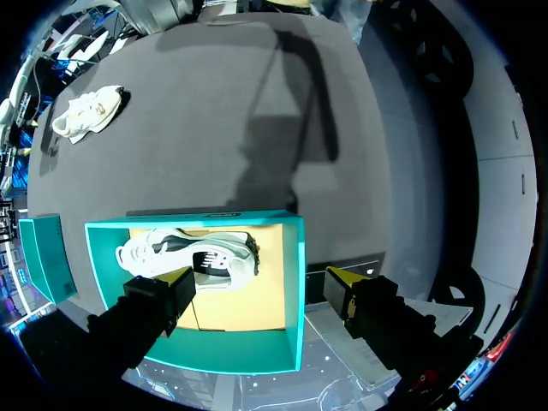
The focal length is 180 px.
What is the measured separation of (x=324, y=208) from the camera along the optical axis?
0.362 meters

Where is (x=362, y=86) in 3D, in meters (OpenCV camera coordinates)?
(0.252, -0.317, 0.358)

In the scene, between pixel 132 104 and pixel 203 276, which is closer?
pixel 203 276

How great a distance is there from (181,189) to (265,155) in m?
0.185

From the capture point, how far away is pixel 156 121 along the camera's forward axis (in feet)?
1.080

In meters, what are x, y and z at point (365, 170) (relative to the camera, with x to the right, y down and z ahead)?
(0.221, -0.078, 0.366)

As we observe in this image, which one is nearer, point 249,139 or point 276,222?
point 276,222

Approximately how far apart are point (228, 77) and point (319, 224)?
0.390 metres

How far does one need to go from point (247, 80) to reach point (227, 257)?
14.55 inches

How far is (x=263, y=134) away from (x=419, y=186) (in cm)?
45.6

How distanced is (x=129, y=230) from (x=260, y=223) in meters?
0.340

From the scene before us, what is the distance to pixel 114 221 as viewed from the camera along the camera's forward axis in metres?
0.210

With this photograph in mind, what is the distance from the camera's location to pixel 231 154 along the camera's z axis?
345 mm

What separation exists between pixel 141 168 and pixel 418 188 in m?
0.715

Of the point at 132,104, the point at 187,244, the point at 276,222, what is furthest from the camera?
the point at 132,104

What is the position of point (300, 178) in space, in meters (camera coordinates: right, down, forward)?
(0.064, -0.053, 0.357)

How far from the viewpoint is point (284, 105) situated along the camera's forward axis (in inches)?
13.69

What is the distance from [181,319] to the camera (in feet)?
1.125

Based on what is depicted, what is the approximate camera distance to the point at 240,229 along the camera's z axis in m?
0.351

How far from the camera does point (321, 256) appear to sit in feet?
1.201

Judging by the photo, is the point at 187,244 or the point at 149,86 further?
the point at 149,86

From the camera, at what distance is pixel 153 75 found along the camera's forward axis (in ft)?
1.045

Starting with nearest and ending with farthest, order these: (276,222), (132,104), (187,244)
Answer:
(276,222) < (187,244) < (132,104)
